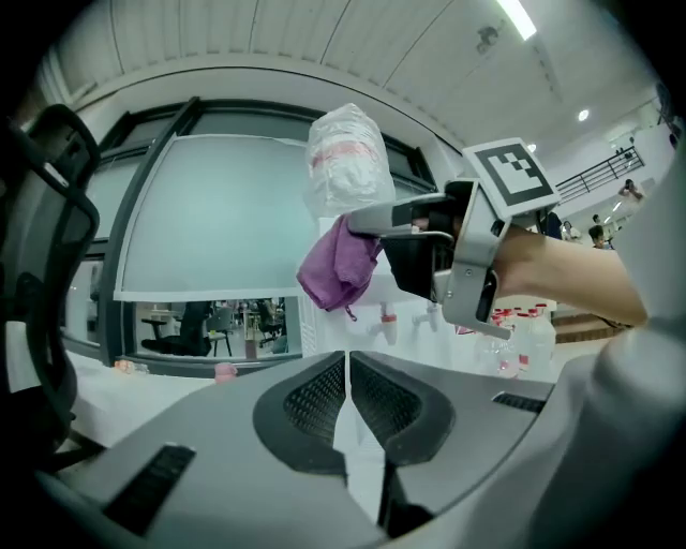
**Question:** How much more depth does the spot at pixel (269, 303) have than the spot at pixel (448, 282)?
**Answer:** 73.5 cm

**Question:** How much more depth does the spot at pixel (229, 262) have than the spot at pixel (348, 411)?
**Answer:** 55.5 cm

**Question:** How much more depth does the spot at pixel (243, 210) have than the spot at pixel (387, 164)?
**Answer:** 39.2 cm

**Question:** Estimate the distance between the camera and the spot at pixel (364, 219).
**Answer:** 15.4 cm

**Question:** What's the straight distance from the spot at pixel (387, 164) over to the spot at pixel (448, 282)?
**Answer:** 46.7 cm

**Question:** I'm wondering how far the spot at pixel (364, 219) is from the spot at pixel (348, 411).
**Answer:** 25.1 cm

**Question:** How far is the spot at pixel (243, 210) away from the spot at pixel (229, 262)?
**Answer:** 31.7 cm

